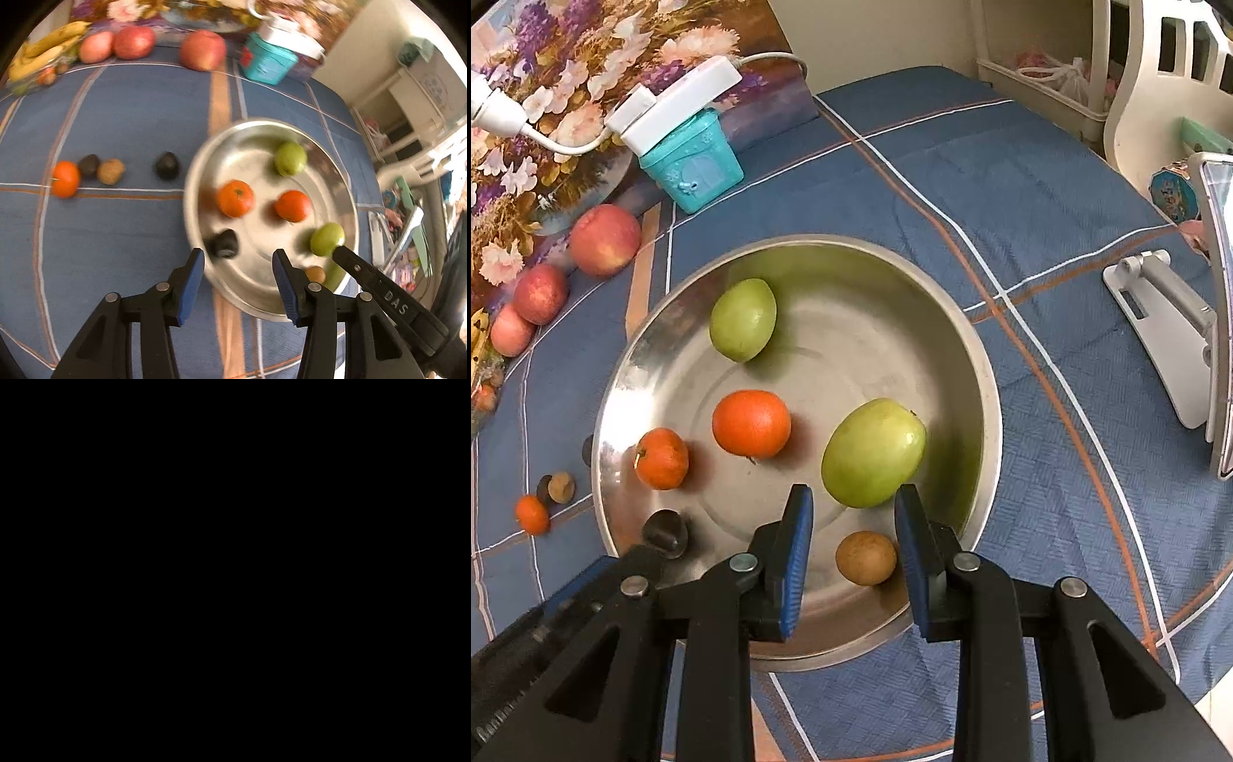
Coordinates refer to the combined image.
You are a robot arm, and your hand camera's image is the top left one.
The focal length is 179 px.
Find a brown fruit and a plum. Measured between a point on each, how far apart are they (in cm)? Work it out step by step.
Brown fruit: at (110, 171), depth ≈ 13.4 cm
Plum: at (224, 247), depth ≈ 15.3 cm
Offset in the image plane ≈ 12.5 cm
Depth offset = 15.3 − 13.4 = 1.9 cm
Distance = √(offset in the image plane² + depth offset²) = √(12.5² + 1.9²) = 12.6 cm
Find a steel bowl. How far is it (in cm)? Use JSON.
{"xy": [347, 186], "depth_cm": 23.2}
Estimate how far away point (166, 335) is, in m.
0.047
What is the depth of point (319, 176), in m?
0.246
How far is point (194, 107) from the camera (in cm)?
20.0
